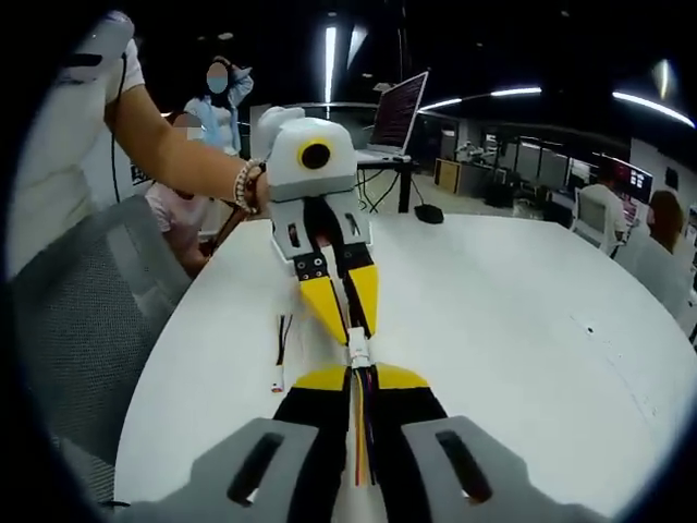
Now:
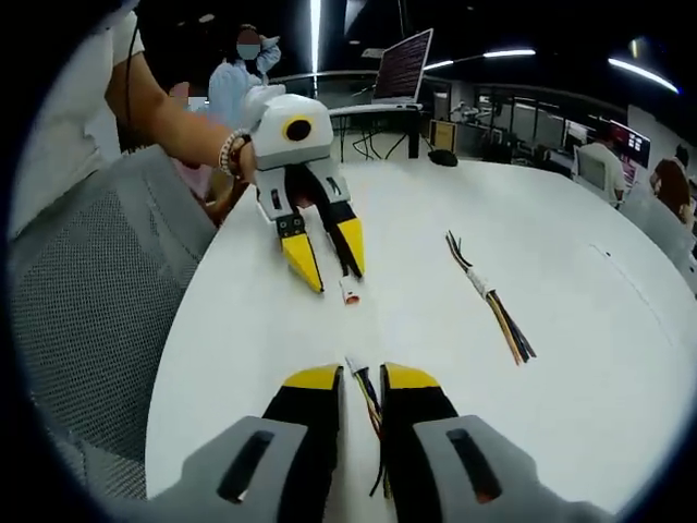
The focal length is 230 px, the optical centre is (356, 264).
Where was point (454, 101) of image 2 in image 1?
[461, 140]
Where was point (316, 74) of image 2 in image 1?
[328, 104]
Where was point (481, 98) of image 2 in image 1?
[488, 137]
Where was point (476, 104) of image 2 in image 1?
[482, 142]
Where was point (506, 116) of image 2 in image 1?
[511, 155]
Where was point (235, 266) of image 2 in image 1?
[199, 327]
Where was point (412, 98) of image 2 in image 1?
[400, 149]
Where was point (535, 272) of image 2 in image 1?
[487, 366]
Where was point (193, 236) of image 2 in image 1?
[170, 287]
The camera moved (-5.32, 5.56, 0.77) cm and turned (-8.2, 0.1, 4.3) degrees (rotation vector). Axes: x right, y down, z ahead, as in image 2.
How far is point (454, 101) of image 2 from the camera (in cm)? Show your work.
Match in image 1: (461, 140)
Lens distortion: too large to triangulate
Depth ≈ 412.4 cm
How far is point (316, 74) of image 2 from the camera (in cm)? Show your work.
Match in image 1: (328, 104)
Lens distortion: too large to triangulate
Depth ≈ 425.8 cm
